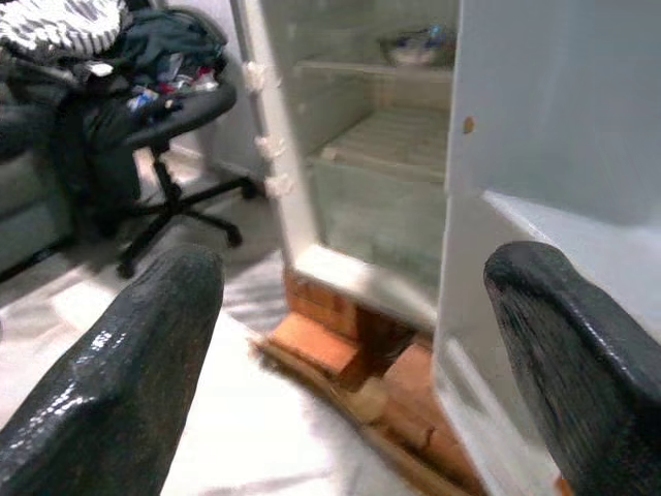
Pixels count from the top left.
proximity winner the spot at pixel (45, 92) vs the spot at pixel (213, 255) ... spot at pixel (213, 255)
the spot at pixel (98, 23) vs the spot at pixel (257, 57) closest ... spot at pixel (257, 57)
estimated 3D distance, the spot at pixel (63, 20) to the spot at pixel (269, 193) (mm) ... 754
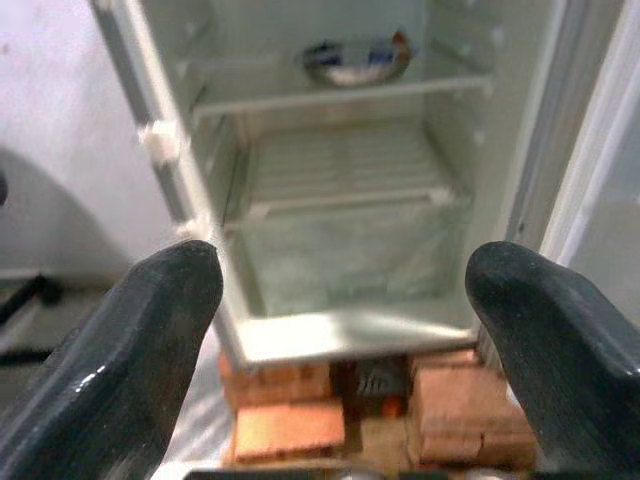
proximity winner the spot at pixel (175, 24) vs the spot at pixel (301, 247) ... spot at pixel (175, 24)
the spot at pixel (592, 134) vs the spot at pixel (439, 233) closest ... spot at pixel (592, 134)
estimated 3D distance, the spot at pixel (283, 135) to the spot at pixel (439, 233) (mm) ... 355
